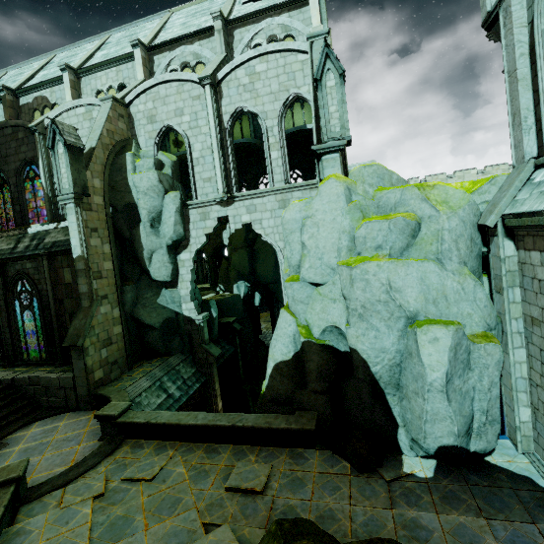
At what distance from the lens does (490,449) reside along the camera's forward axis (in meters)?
8.31

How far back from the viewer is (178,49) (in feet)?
66.1

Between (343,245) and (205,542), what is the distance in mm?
8186

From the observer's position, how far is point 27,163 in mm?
20097

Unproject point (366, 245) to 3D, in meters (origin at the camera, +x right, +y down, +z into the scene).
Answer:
(2.77, -0.80, 9.38)

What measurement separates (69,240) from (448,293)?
1649 centimetres

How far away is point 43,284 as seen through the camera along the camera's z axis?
51.0 ft

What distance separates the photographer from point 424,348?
7.69 meters

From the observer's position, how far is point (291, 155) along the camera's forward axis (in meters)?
31.6

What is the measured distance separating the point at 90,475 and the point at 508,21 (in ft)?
56.4

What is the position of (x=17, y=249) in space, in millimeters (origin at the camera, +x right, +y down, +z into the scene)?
(-13488, -1214, 16221)

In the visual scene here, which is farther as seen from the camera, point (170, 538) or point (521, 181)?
point (521, 181)

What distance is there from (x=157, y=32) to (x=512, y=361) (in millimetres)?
28012

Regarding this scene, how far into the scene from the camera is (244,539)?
7223 mm

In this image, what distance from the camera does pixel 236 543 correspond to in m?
6.97

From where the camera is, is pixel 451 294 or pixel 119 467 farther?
pixel 119 467

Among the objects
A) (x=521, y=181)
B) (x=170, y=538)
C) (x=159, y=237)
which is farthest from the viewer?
(x=159, y=237)

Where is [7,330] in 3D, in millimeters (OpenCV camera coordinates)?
(-14039, 3063, 16462)

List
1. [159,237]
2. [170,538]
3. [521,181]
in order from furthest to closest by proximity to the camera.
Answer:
1. [159,237]
2. [521,181]
3. [170,538]

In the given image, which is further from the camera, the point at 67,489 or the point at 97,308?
the point at 97,308

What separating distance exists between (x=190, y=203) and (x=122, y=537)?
14.0 meters

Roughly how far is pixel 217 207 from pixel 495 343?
13556mm

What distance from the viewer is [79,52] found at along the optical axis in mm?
25431
